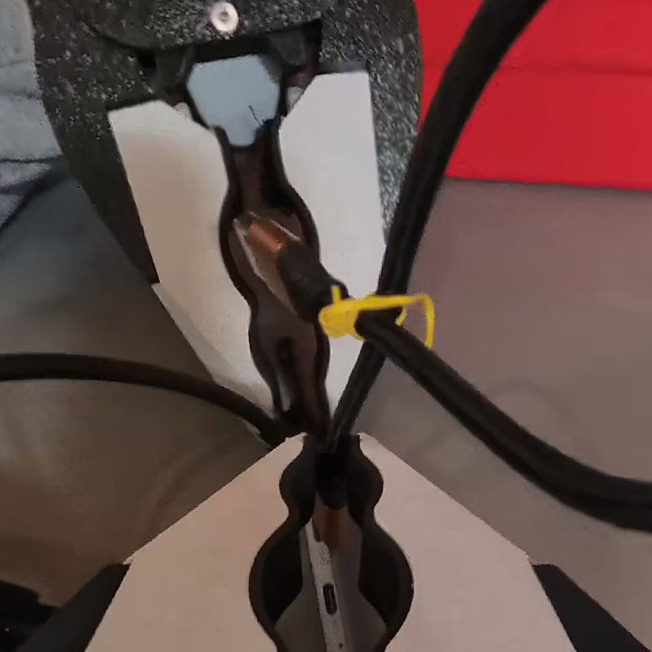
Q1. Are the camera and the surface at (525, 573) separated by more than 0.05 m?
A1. yes

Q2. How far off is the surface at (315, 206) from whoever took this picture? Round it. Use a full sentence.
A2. From the lens, the surface at (315, 206) is about 18 cm away.

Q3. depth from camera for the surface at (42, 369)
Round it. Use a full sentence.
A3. The estimated depth of the surface at (42, 369) from the camera is 19 cm.

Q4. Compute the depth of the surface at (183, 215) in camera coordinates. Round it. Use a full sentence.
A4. The camera sees the surface at (183, 215) at a depth of 18 cm.

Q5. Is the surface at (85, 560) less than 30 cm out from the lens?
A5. yes

